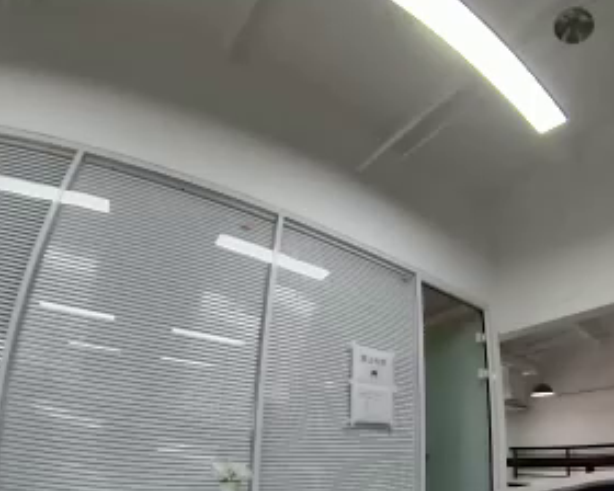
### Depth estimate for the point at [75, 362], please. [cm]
121 cm or so.

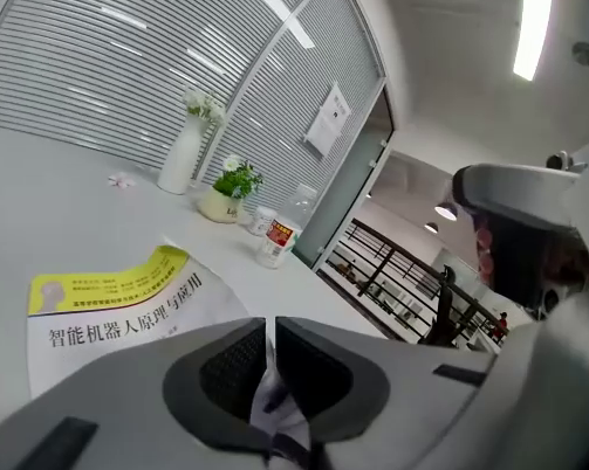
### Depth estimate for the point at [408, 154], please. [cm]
218 cm or so.

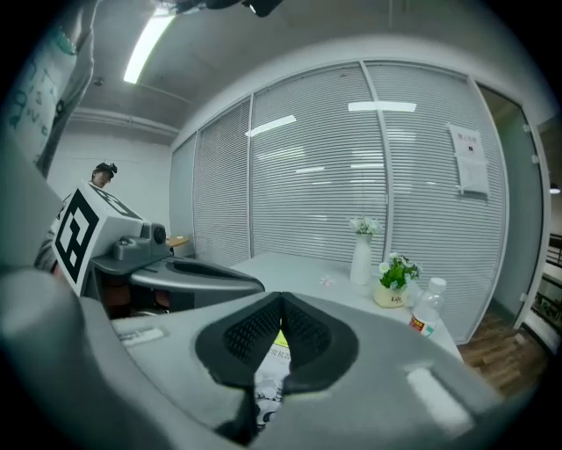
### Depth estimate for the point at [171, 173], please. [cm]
213 cm or so.

